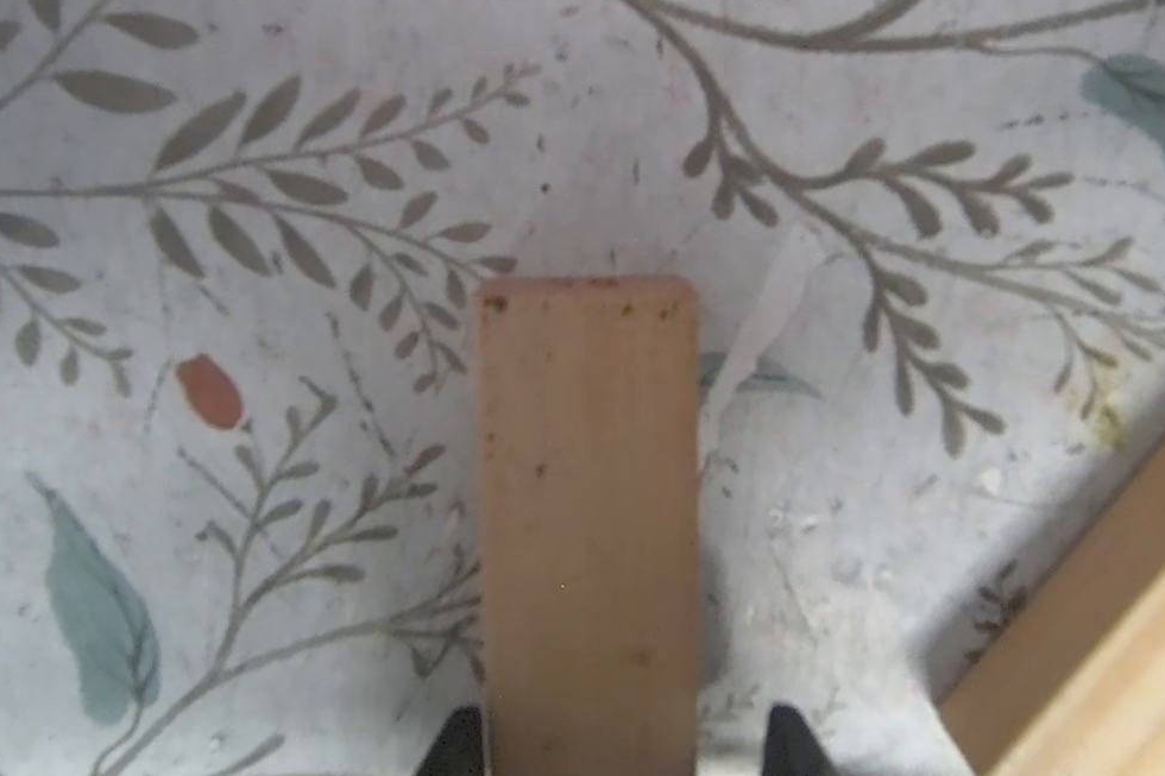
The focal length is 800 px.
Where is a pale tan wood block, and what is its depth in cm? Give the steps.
Pixel: (584, 345)
Opposite edges: (484, 612), (699, 610)
Apparent size = √((699 - 484)² + (612 - 610)²) = 215 px
True size ≈ 2.4 cm
Depth = focal length · true size / apparent size = 800 · 2.4 / 215 = 8.9 cm
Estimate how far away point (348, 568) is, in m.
0.103
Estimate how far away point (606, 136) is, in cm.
9.7
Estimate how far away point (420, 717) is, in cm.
10.6
